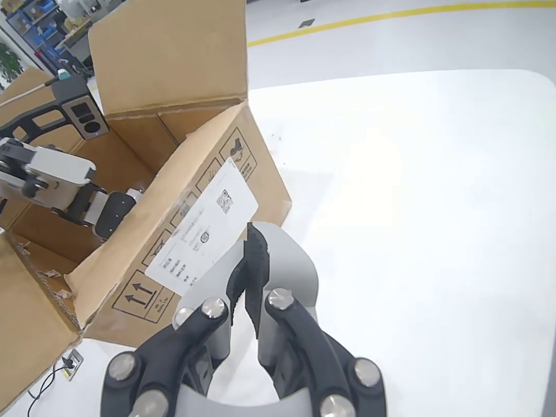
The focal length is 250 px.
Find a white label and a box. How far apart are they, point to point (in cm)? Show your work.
White label: pixel (219, 216), depth ≈ 24.2 cm
Box: pixel (23, 296), depth ≈ 19.9 cm
Gap in the image plane ≈ 17.2 cm
Depth gap = 24.2 − 19.9 = 4.3 cm
Distance = √(gap in the image plane² + depth gap²) = √(17.2² + 4.3²) = 17.7 cm
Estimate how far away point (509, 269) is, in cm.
20.5
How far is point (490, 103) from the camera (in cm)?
28.7
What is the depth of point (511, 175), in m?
0.239
